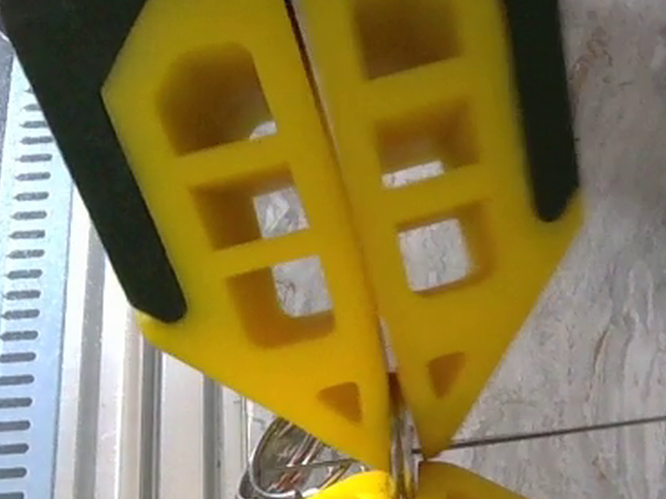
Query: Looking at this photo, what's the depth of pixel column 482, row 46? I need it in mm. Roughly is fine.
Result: 70 millimeters
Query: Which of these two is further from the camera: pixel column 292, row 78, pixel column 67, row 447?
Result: pixel column 67, row 447
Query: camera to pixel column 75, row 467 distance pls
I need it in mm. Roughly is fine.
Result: 344 millimeters
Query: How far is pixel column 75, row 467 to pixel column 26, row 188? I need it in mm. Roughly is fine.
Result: 150 millimeters
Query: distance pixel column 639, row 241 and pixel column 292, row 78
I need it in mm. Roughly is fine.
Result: 348 millimeters
